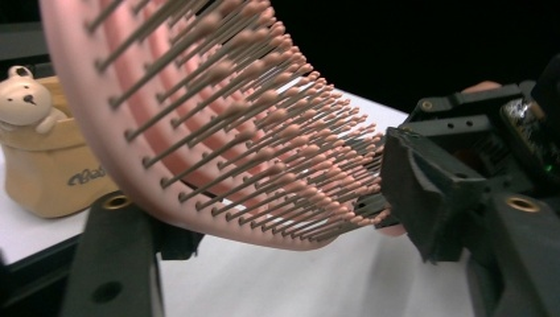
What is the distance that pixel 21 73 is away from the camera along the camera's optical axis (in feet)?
0.531

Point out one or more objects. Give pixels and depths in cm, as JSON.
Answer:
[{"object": "cup", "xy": [46, 173], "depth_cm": 18.5}]

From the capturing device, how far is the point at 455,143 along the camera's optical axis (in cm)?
16.1

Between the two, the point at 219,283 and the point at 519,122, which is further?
the point at 219,283

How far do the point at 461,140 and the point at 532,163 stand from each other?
3.3 centimetres

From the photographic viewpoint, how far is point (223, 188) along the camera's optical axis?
8.7 centimetres

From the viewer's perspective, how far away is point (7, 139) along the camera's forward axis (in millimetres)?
170

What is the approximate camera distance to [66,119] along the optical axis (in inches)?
7.09

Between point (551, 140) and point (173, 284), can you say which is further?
point (173, 284)

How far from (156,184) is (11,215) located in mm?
215

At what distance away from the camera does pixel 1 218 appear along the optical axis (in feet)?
0.667

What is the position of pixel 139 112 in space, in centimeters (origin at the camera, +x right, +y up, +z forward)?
(-3.3, 1.1, 6.6)

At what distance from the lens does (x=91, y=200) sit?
0.709ft

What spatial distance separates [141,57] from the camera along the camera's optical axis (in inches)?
2.55

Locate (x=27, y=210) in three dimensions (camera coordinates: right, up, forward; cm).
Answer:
(-18.8, -3.9, 21.1)

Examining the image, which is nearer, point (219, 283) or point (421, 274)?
point (219, 283)

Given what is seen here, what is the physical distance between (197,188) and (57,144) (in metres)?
0.153

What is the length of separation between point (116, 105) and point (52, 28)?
0.055ft
